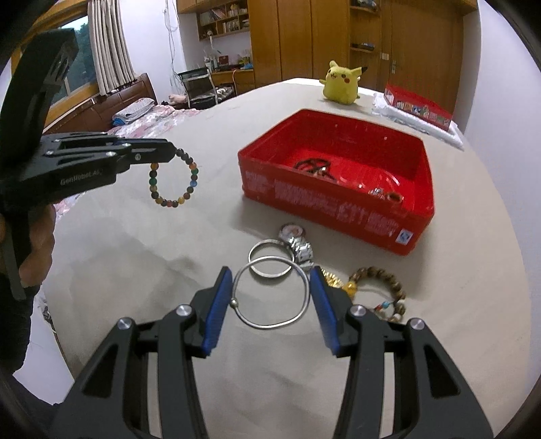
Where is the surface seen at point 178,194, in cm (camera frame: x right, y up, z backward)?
(-15.4, 4.5, -31.5)

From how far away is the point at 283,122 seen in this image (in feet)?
1.09

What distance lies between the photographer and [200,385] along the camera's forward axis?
0.439 ft

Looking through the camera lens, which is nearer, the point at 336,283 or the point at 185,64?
the point at 336,283

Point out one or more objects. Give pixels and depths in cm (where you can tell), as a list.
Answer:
- red box (338, 203): 21.8 cm
- multicolored bead bracelet (174, 181)
- table (135, 253): 23.6 cm
- thin silver bangle (271, 292)

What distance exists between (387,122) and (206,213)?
587mm

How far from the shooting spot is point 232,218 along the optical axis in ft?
0.89

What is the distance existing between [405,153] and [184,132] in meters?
0.55

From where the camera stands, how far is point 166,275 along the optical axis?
21.4 cm

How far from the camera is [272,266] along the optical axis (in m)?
0.22

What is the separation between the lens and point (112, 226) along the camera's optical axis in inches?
10.82

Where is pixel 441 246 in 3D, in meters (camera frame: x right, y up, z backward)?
(0.234, -0.034, -0.214)

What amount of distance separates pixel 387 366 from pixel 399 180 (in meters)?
0.30

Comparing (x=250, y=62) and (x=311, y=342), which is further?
(x=250, y=62)

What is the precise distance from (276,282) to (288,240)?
1.96 inches

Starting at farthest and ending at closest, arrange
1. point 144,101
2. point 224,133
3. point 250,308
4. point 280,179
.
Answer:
point 144,101, point 224,133, point 280,179, point 250,308

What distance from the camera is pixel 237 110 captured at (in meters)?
0.59

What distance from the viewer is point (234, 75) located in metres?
2.14
